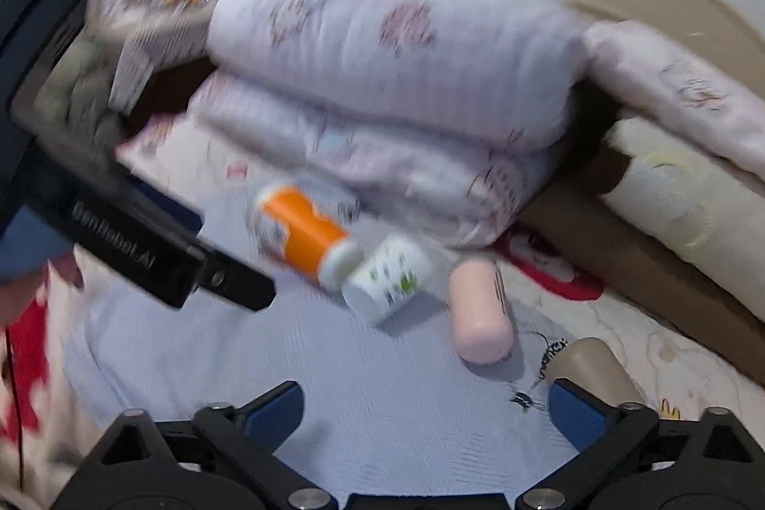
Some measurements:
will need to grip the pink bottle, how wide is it 6.0 cm wide.
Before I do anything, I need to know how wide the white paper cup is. Something like 6.1 cm.
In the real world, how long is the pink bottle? 11.9 cm, roughly.
